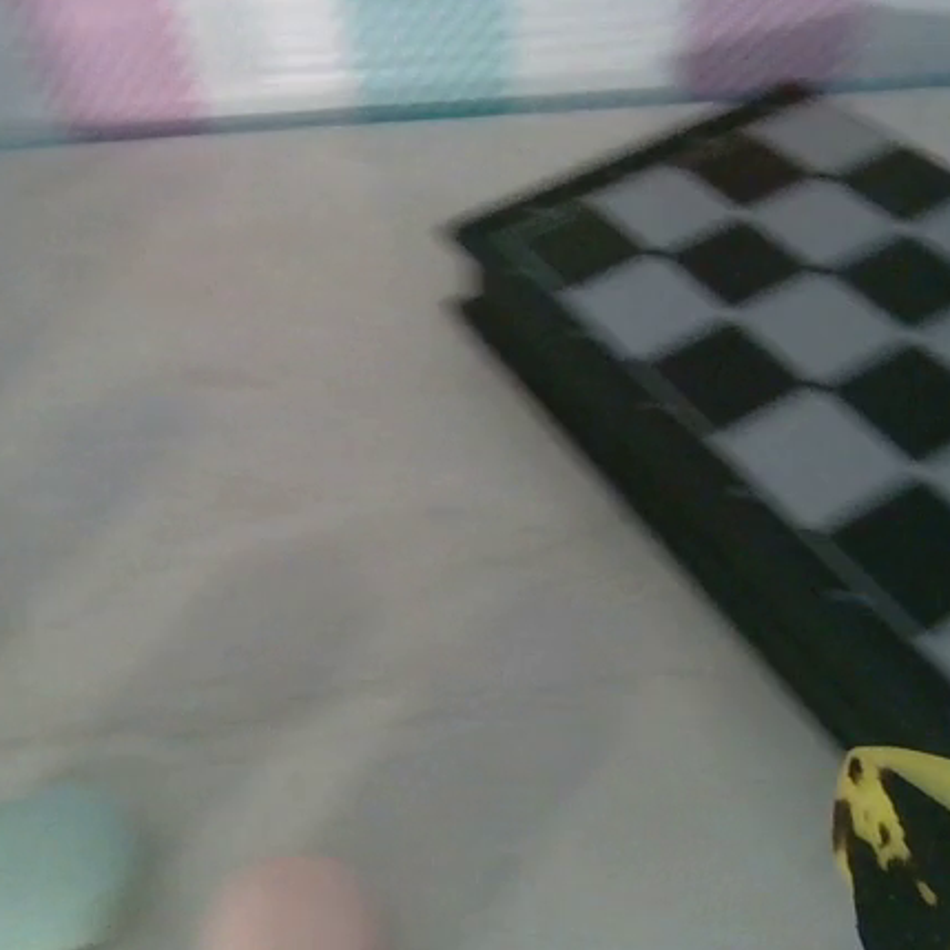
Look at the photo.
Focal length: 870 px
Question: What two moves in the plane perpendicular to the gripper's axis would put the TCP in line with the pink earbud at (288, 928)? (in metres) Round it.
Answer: 0.03 m left, 0.12 m down

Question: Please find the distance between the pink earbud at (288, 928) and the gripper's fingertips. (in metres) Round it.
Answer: 0.15 m

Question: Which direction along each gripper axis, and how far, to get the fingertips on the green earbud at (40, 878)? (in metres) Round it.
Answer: 0.09 m left, 0.12 m down, 0.09 m forward

